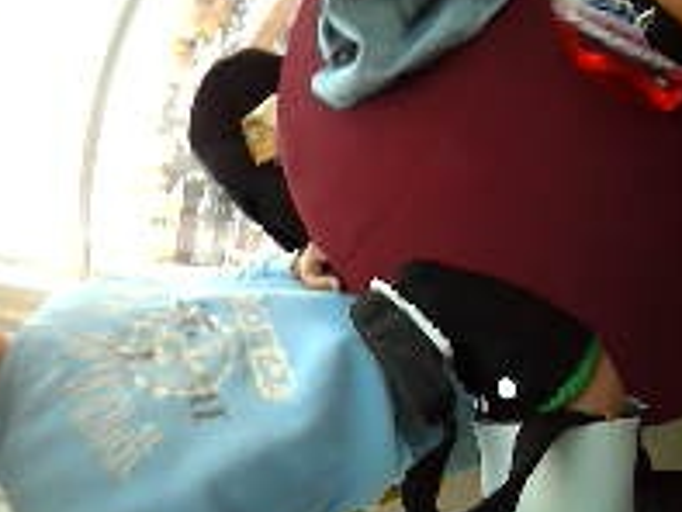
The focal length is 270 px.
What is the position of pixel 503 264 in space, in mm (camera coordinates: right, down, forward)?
(124, 8, 188)

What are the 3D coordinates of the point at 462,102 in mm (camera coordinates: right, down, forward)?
(105, -128, 195)

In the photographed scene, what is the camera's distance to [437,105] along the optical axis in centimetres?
20.9

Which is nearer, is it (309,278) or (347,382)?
(347,382)

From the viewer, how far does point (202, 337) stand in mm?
256

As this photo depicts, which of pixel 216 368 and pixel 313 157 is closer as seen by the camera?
pixel 216 368

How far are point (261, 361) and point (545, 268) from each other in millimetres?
262

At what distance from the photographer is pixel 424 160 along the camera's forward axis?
0.222m

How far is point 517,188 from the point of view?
17.7 cm

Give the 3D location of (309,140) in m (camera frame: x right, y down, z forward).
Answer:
(-0.040, -0.153, 0.332)

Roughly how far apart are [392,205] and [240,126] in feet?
2.207

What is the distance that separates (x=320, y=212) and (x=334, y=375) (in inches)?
7.34

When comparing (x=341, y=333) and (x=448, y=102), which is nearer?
(x=448, y=102)

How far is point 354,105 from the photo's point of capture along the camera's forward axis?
27.3 centimetres

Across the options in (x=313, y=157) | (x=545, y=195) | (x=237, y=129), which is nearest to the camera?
(x=545, y=195)

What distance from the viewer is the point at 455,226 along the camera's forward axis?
0.688 ft

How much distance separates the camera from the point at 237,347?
26.1cm

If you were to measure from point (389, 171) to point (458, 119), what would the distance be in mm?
79

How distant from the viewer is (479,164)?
0.629 ft

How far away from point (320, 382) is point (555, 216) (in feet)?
0.795

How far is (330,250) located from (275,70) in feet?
2.510

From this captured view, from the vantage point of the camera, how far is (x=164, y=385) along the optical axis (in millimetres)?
193

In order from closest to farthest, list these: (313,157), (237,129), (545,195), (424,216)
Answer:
1. (545,195)
2. (424,216)
3. (313,157)
4. (237,129)
